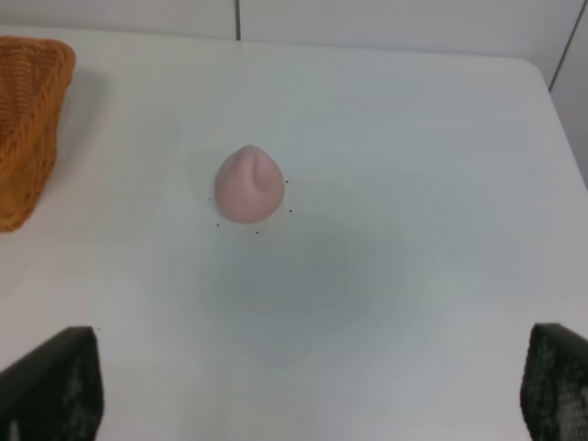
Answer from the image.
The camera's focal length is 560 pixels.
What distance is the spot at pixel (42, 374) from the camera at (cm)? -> It's 9.2 cm away.
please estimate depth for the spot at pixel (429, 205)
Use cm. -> About 51.8 cm.
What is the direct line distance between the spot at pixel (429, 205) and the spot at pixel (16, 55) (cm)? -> Straight line: 40.5 cm.
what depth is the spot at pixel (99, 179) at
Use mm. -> 529 mm from the camera.
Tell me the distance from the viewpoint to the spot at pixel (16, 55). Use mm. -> Looks like 520 mm.
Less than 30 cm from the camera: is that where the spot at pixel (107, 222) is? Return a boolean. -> false
